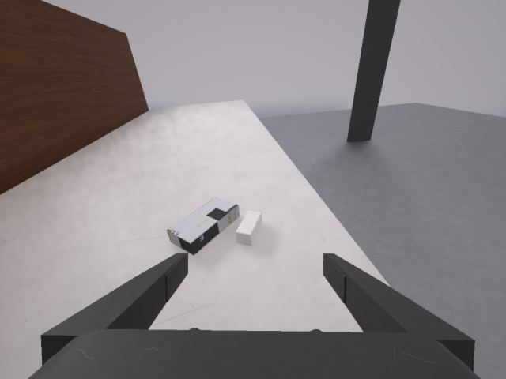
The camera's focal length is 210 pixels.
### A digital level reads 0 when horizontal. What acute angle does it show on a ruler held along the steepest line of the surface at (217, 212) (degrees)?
0 degrees

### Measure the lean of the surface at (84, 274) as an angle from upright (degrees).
90 degrees

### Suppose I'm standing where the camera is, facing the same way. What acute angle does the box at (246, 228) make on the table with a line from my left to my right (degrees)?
71 degrees

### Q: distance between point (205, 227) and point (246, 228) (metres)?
0.056 m

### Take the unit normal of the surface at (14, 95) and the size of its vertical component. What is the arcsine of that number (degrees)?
0 degrees

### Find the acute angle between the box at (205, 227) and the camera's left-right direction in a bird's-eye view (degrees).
55 degrees

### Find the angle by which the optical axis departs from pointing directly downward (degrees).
60 degrees

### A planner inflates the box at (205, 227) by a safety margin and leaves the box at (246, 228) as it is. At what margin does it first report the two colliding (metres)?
0.020 m

